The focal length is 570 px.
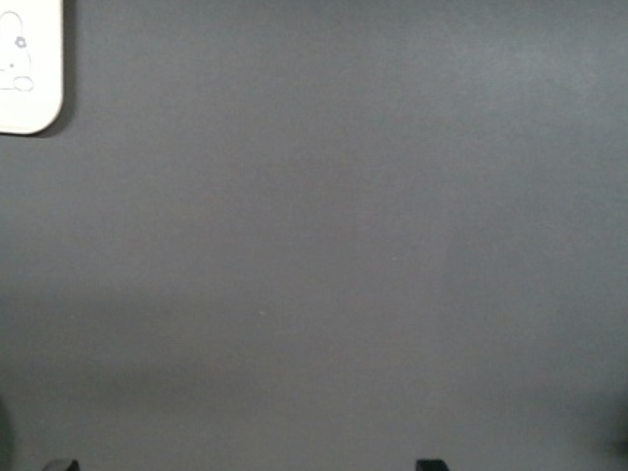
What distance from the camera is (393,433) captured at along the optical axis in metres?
0.527

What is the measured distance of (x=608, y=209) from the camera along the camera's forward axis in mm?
497

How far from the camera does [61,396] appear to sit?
523 mm

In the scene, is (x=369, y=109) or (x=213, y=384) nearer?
(x=369, y=109)

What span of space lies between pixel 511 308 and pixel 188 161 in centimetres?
31.0

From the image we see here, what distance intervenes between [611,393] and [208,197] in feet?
1.319

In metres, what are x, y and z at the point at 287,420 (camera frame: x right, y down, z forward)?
(-0.025, 0.175, 0.526)

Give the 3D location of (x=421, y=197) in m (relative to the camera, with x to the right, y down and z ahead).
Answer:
(0.091, -0.031, 0.496)

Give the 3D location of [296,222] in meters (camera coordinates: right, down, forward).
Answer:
(-0.016, -0.010, 0.499)

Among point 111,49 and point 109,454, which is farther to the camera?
point 109,454

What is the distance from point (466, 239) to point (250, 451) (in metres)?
0.281

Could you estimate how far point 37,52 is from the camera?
476mm

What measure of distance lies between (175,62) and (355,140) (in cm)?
16.4

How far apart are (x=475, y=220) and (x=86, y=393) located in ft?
1.289

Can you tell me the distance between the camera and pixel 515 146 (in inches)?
19.29

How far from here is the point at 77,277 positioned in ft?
1.660

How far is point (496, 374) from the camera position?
519 mm

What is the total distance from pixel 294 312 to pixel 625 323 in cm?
29.1

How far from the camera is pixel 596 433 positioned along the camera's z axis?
52.6 centimetres

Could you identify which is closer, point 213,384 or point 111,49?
point 111,49

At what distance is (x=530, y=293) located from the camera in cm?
50.8
